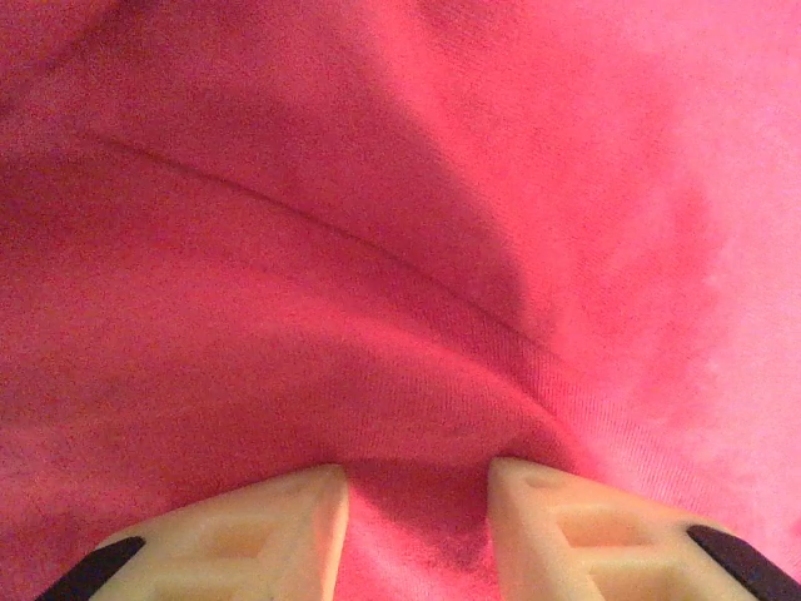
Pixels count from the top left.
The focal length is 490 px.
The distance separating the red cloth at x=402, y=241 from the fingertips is 4.6 cm.
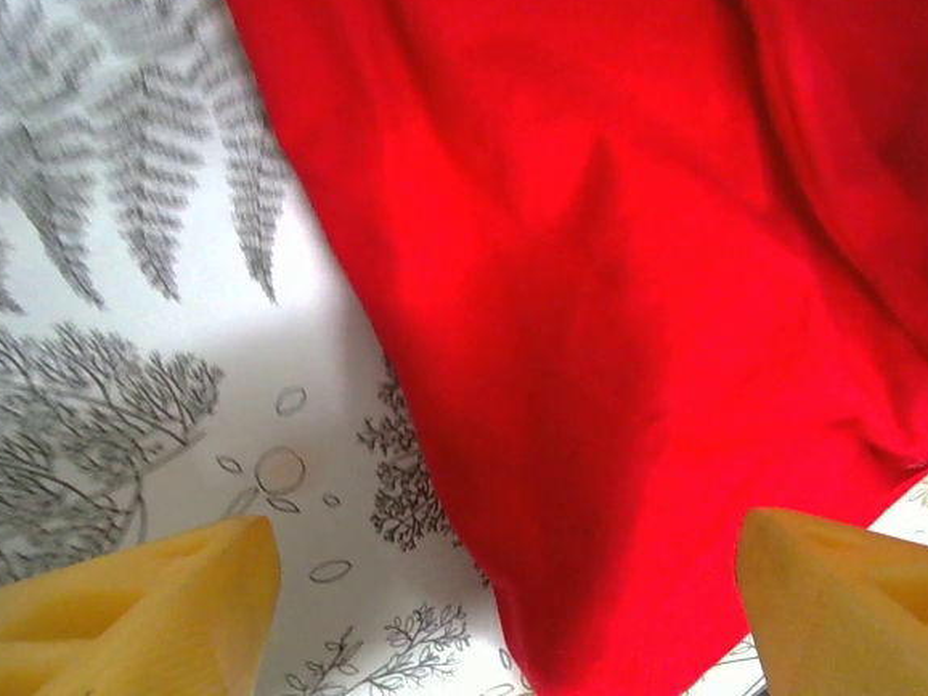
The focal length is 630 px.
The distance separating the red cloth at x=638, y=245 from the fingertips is 6.1 cm.
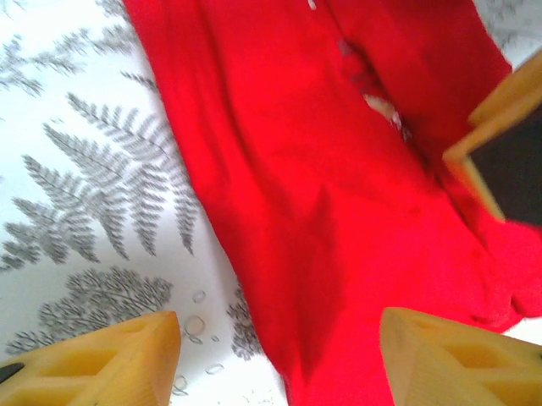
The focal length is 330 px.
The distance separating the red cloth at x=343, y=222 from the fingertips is 7.2 cm.
